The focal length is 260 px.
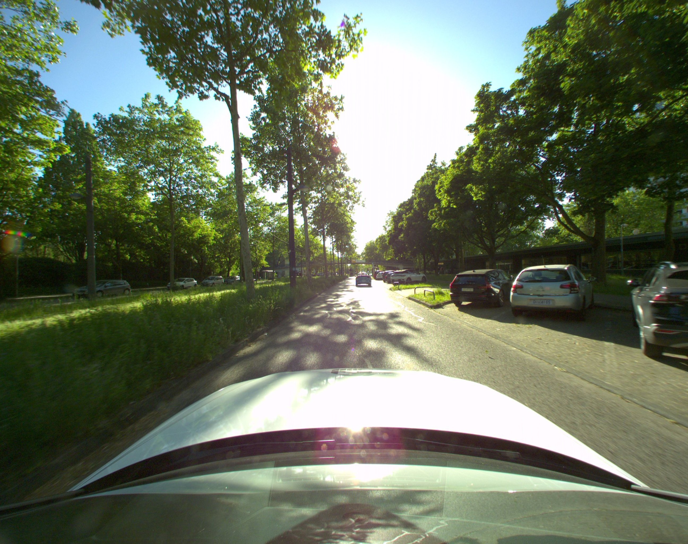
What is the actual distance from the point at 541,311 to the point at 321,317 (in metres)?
7.25

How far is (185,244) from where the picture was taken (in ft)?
111

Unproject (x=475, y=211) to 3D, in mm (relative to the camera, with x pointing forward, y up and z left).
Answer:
(22018, 4955, -10845)

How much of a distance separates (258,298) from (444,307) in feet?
23.8

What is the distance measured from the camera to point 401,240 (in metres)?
38.9

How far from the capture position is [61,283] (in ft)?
93.7

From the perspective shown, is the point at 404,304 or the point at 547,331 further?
the point at 404,304

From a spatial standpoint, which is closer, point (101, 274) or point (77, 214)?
point (77, 214)

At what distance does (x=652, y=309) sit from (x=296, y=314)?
865 cm

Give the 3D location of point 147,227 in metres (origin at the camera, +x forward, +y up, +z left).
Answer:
(28.66, 4.70, 22.37)

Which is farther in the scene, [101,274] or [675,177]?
[101,274]

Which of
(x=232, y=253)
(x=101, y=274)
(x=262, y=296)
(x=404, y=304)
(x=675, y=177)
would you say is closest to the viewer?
(x=262, y=296)

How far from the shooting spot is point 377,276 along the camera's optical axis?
47.9 metres

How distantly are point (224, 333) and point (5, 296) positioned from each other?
25.9 m

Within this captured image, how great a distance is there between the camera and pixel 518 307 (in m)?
7.62

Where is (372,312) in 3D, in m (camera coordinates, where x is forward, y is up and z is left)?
(9.82, -1.58, -0.88)

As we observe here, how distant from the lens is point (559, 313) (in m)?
7.83

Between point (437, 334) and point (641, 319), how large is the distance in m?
3.37

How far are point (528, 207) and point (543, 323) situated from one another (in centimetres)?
2281

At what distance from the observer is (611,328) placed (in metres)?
5.94

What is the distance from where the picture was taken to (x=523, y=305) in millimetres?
7510

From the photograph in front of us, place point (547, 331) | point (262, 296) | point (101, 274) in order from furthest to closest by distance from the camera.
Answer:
1. point (101, 274)
2. point (262, 296)
3. point (547, 331)

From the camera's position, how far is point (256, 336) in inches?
241
